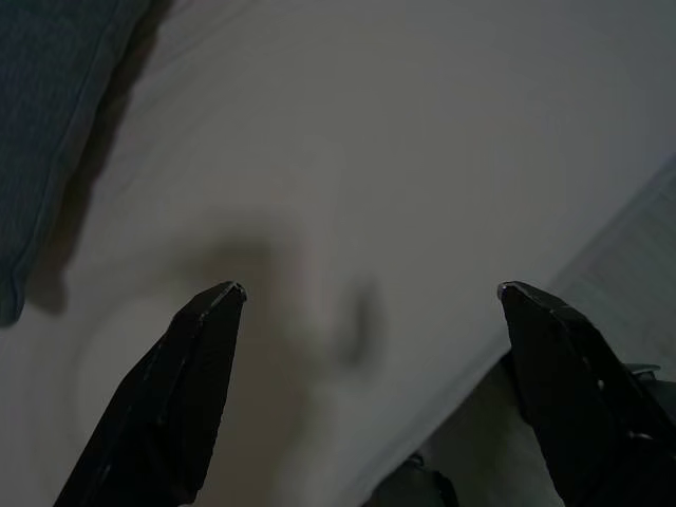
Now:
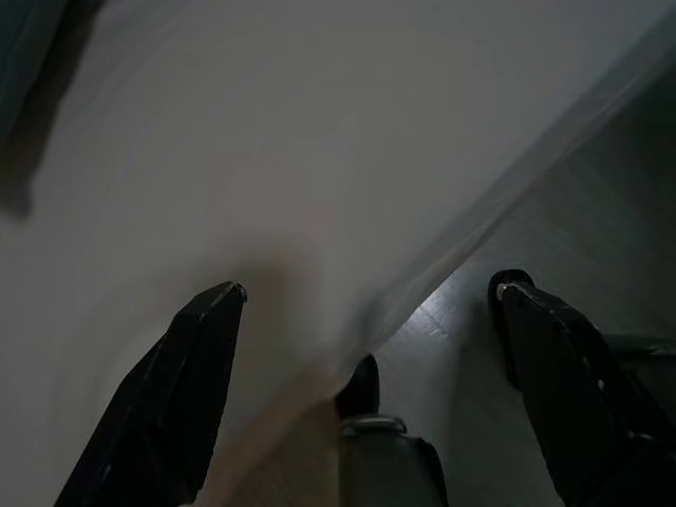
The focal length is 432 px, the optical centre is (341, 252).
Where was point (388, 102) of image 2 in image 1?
[443, 209]
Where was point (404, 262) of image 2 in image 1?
[457, 381]
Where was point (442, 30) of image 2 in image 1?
[498, 130]
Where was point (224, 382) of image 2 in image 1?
on the gripper
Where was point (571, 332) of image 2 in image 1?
on the gripper
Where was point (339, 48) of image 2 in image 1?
[393, 146]
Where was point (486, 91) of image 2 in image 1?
[543, 199]
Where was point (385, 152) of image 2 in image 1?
[439, 263]
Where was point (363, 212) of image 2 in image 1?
[417, 328]
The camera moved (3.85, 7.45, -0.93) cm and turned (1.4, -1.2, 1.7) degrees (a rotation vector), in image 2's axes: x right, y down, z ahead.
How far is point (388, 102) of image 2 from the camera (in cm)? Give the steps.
Same point in image 1: (443, 209)
Lens distortion: small
With the camera's turn undone = (443, 209) rotated by (-1.4, 1.2, -1.7) degrees = (451, 216)
Disparity in y = 216 - 102 = 114 px
Pixels from centre = 216 - 252 = -36 px
Depth = (focal length * move down - pixels from centre * move ahead) / disparity = (432 * 7.45 - (-36) * (-0.93)) / 114 = (3218.4 - 33.48) / 114 = 3184.92 / 114 = 27.9 cm
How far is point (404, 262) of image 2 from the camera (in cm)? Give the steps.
Same point in image 1: (457, 381)
Lens distortion: small
With the camera's turn undone = (457, 381) rotated by (-1.4, 1.2, -1.7) degrees = (472, 390)
Disparity in y = 390 - 262 = 128 px
Pixels from centre = 390 - 252 = 138 px
Depth = (focal length * move down - pixels from centre * move ahead) / disparity = (432 * 7.45 - 138 * (-0.93)) / 128 = (3218.4 - (-128.34)) / 128 = 3346.74 / 128 = 26.1 cm
